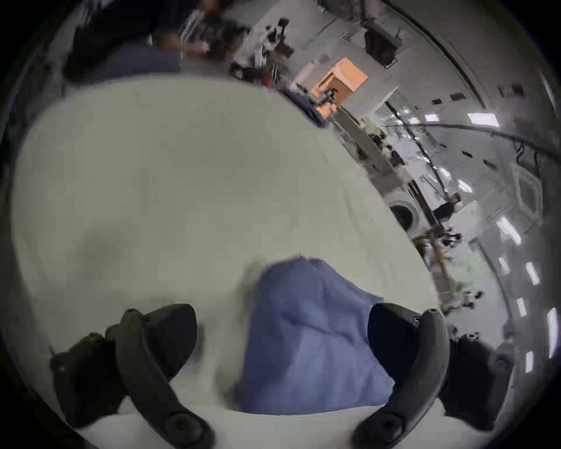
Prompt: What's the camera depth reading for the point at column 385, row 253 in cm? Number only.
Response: 41.5

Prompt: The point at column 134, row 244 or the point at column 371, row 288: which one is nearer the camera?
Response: point at column 134, row 244

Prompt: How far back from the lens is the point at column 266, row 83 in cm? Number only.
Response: 304.3

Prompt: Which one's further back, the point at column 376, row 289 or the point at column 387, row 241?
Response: point at column 387, row 241

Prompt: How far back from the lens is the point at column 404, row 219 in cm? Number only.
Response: 138.0

